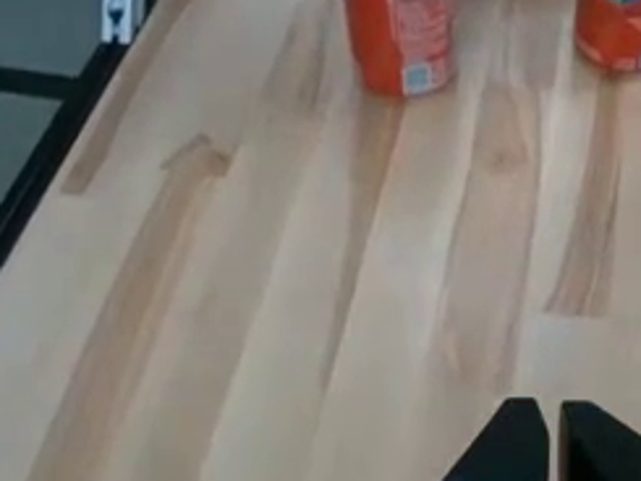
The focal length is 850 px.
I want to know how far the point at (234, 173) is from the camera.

50.6cm

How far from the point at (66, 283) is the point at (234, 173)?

10.7cm

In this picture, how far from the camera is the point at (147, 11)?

61.5cm

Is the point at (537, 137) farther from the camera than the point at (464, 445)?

yes

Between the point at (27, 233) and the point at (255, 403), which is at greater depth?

the point at (27, 233)

